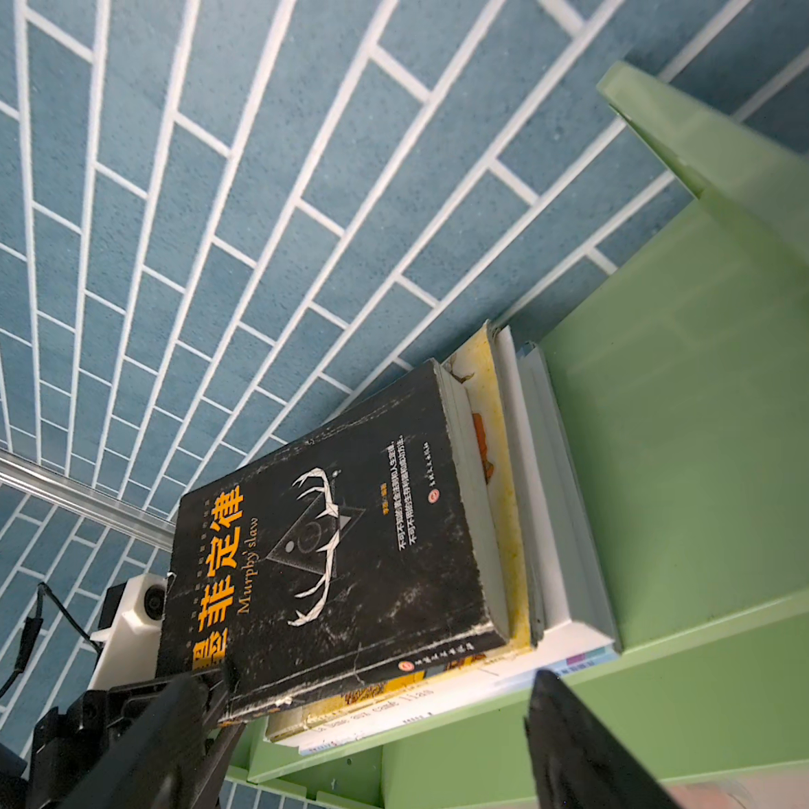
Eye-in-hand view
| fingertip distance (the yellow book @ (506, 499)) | 140 mm |
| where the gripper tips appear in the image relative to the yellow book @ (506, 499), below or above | below |
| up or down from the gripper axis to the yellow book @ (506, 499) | down |
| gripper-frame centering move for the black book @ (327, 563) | left: 14 mm, down: 81 mm |
